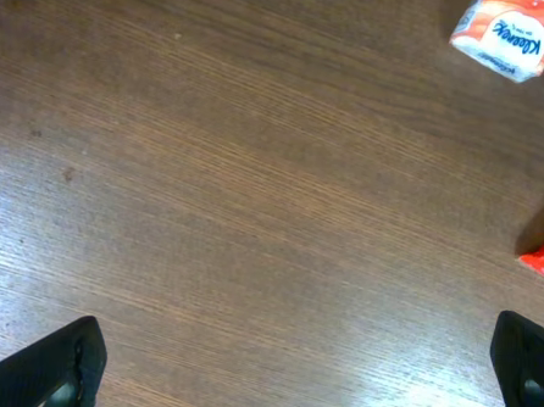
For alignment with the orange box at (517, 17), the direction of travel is right.
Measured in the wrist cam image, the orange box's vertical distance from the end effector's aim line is 2.6 inches up.
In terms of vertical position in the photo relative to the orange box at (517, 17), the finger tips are further down.
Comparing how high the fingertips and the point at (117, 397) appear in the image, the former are higher.
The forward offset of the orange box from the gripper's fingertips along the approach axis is 7.1 inches.
